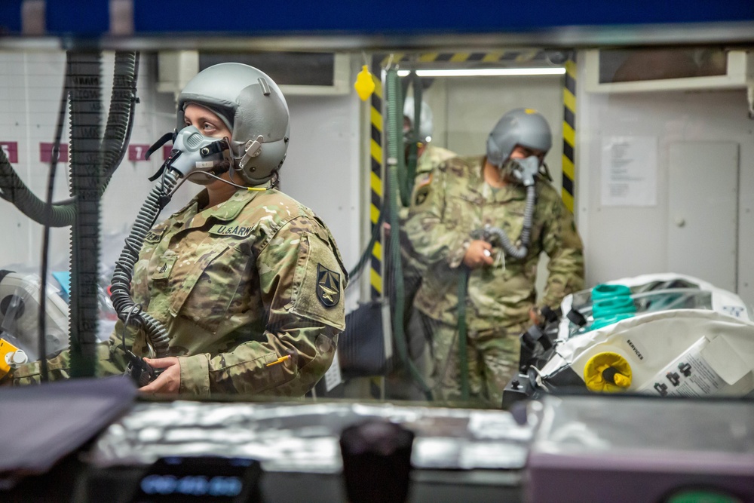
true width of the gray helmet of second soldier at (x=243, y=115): 0.9 ft
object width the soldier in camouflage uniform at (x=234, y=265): 1.7 ft
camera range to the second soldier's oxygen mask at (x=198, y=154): 9.1 ft
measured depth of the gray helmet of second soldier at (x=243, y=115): 9.2 ft
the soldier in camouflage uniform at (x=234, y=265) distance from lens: 9.2 ft
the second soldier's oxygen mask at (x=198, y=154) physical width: 0.4 ft
